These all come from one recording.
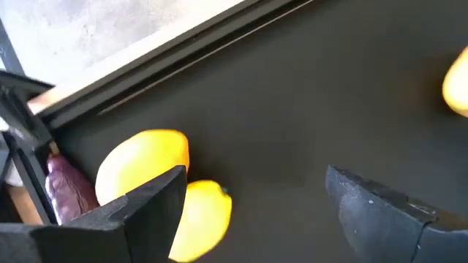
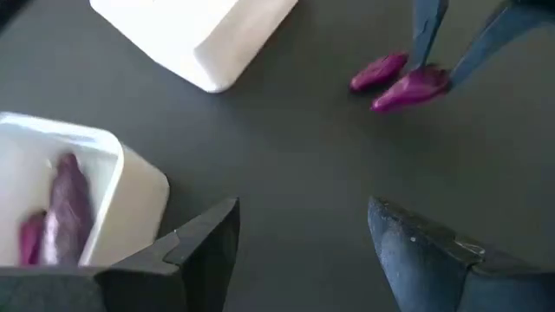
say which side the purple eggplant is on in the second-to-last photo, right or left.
left
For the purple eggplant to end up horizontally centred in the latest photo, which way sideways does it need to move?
right
